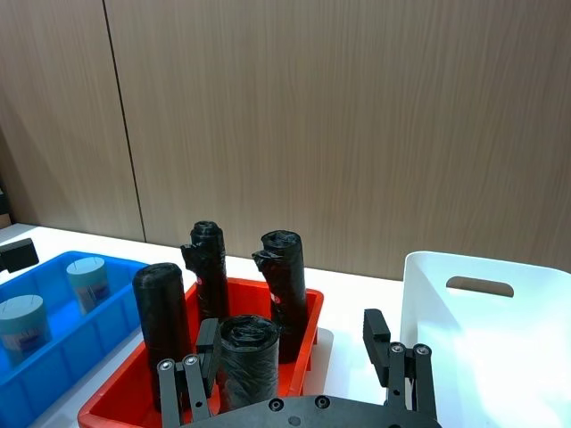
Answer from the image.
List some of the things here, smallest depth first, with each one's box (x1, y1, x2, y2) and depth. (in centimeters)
- black plastic bag roll: [217, 315, 279, 412]; 23.8 cm
- black plastic bag roll: [133, 263, 192, 410]; 31.3 cm
- red plastic bin: [78, 278, 324, 428]; 33.5 cm
- black plastic bag roll: [252, 230, 308, 363]; 38.4 cm
- jar with blue lid: [0, 295, 51, 366]; 39.5 cm
- blue plastic bin: [0, 251, 147, 428]; 40.0 cm
- black plastic bag roll: [181, 221, 228, 321]; 42.5 cm
- white plastic bin: [401, 251, 571, 428]; 43.3 cm
- jar with blue lid: [66, 257, 110, 314]; 48.1 cm

